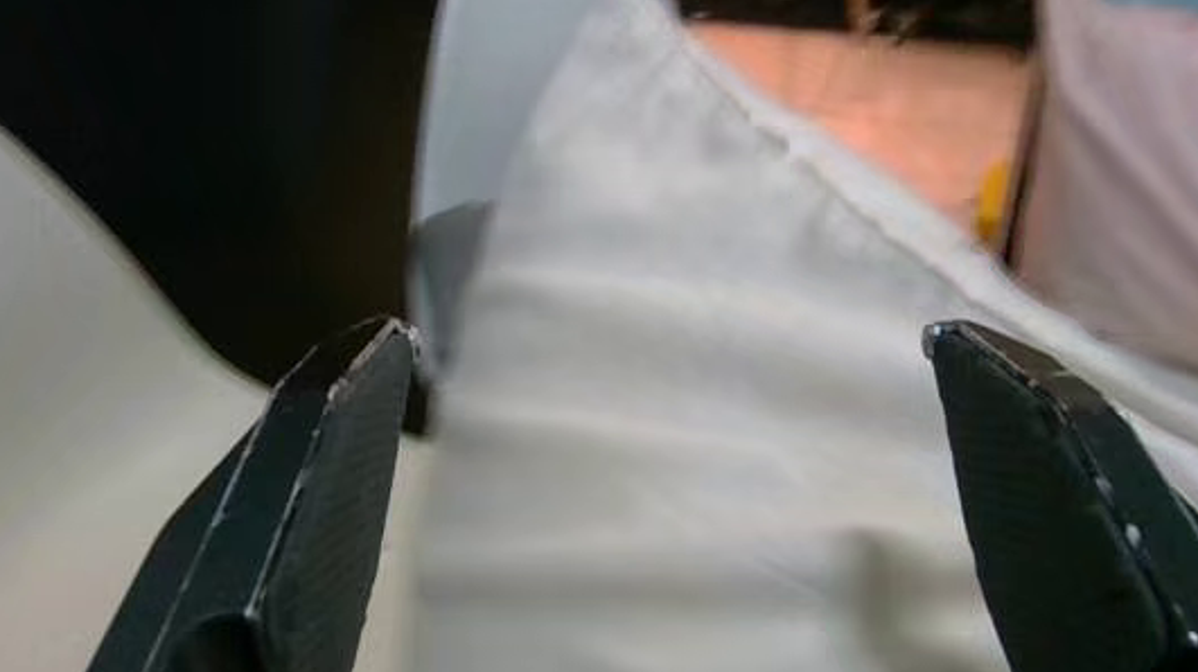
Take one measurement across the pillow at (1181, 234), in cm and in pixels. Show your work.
Real span ≈ 30.6 cm
Edge pixels: (1173, 359), (1197, 17)
Apparent span = √((1197 − 1173)² + (359 − 17)²) = 343 px
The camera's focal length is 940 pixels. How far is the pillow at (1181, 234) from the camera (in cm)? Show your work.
Depth = focal length × real span / apparent span = 940 × 30.6 / 343 = 83.9 cm
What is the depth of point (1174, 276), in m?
0.826
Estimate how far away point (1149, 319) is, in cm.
84.6
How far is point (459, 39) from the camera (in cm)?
105.8
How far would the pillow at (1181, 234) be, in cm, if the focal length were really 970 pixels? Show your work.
Depth = focal length × real span / apparent span = 970 × 30.6 / 343 = 86.5 cm
